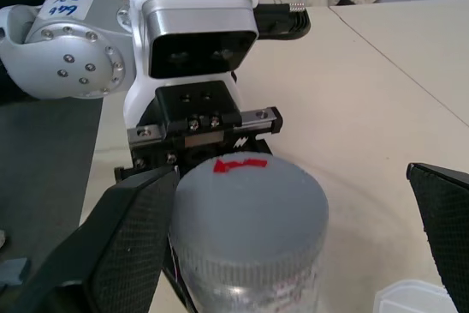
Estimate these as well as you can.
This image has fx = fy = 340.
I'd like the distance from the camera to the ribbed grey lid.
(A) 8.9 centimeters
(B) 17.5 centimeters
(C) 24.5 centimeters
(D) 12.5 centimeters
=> (A)
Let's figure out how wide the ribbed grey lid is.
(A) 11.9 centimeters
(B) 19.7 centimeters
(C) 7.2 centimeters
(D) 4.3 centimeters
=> (D)
